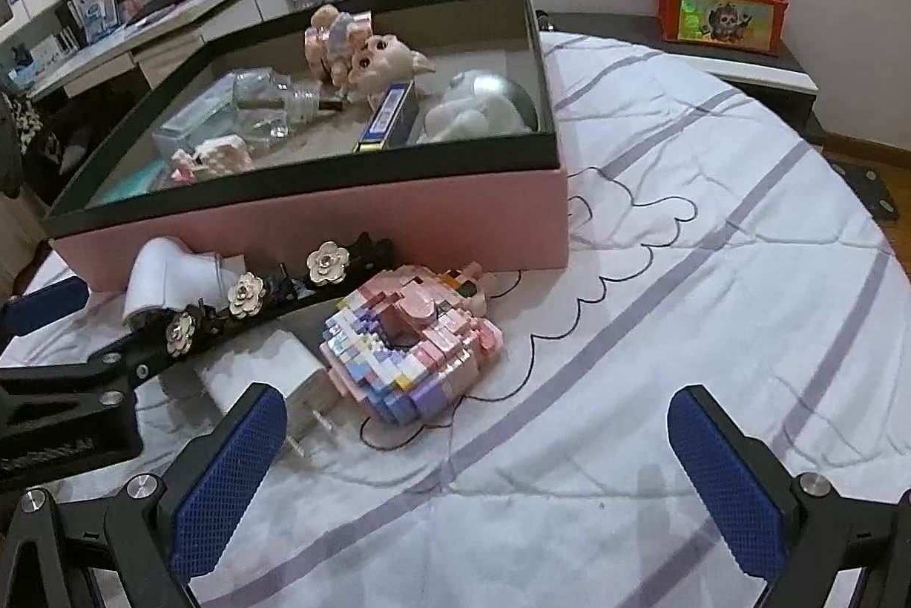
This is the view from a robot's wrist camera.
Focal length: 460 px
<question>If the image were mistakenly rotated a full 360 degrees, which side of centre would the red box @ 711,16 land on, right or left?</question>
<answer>Right.</answer>
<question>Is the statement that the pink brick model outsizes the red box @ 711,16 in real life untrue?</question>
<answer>Yes.</answer>
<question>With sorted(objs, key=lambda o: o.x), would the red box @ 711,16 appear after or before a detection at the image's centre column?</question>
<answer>After.</answer>
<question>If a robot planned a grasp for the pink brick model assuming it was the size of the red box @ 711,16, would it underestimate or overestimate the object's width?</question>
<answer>Overestimate.</answer>
